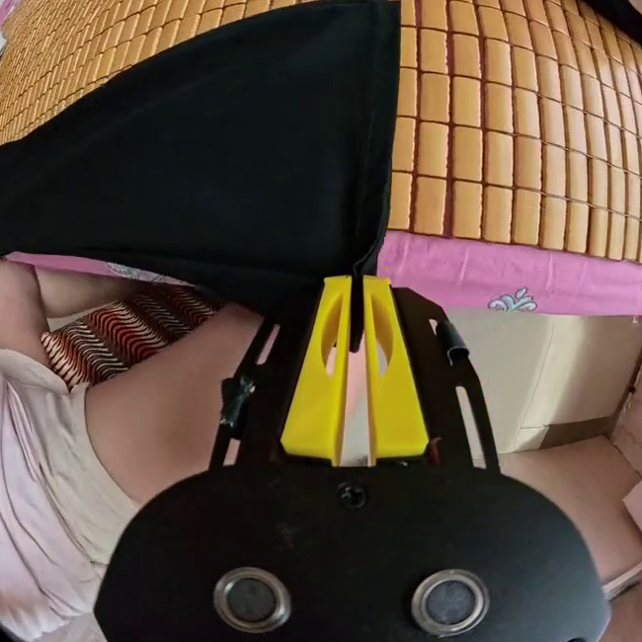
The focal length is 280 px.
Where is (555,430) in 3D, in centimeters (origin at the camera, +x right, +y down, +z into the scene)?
(94.4, 49.8, 85.0)

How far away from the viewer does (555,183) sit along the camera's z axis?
148 mm

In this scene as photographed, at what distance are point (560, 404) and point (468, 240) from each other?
3.633 feet

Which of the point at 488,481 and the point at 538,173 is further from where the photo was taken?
the point at 538,173

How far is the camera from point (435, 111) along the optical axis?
0.502 ft

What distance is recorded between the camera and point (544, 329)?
28.69 inches

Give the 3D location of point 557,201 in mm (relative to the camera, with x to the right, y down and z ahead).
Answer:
(184, -88, 152)

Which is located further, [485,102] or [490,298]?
[490,298]

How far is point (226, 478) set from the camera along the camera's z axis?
0.177 ft

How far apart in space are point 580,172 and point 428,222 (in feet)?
0.480

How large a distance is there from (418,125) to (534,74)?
120mm

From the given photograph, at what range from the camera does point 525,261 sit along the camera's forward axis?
0.177 meters

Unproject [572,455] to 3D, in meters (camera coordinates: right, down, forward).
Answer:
(1.016, 0.622, 0.791)

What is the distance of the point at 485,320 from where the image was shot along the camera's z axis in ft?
2.483

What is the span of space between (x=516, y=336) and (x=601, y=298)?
677mm

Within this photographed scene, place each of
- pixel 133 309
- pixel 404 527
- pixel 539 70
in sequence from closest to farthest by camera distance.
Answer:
pixel 404 527
pixel 539 70
pixel 133 309

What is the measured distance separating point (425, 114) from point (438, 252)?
10.6cm

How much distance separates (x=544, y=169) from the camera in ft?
0.482

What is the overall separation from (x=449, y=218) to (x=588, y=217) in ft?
0.432

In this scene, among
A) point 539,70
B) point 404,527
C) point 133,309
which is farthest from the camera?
point 133,309

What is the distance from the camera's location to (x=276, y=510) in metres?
0.048

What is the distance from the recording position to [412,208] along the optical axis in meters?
0.181

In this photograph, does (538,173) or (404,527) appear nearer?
(404,527)
